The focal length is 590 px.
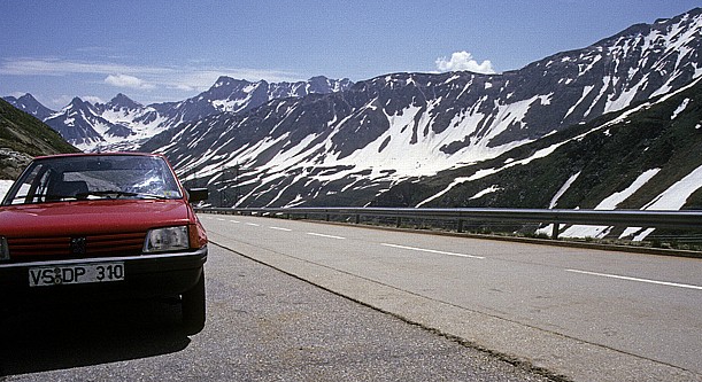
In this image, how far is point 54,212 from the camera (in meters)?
4.76

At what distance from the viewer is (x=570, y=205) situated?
7744 cm

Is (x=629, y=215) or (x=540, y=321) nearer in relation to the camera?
(x=540, y=321)

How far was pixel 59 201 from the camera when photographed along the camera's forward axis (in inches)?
213

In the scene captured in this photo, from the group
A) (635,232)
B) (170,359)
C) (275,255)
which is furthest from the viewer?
(635,232)

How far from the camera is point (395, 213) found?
22875mm

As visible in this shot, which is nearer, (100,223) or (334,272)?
(100,223)

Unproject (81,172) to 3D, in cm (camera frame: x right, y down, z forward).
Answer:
(-267, -18, 586)

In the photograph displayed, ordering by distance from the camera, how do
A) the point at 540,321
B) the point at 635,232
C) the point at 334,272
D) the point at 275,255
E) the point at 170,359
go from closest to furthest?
the point at 170,359, the point at 540,321, the point at 334,272, the point at 275,255, the point at 635,232

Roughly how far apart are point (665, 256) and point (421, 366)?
922cm

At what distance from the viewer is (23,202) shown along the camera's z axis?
5.42 meters

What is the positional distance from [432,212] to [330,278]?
12.8 metres

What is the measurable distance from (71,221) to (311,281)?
3649 mm

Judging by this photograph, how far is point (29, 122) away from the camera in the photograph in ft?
226

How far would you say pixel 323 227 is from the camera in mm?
23163

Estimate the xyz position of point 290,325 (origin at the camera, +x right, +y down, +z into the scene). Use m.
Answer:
(-0.51, 1.13, 5.01)

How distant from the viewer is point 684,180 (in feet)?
205

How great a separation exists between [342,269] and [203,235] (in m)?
4.13

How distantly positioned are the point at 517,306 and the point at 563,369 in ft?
7.46

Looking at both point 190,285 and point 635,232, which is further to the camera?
point 635,232

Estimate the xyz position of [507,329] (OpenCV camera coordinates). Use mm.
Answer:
(1253, 1116, 4781)

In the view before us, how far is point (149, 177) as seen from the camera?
5.90m

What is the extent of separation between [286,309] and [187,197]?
1.52 meters
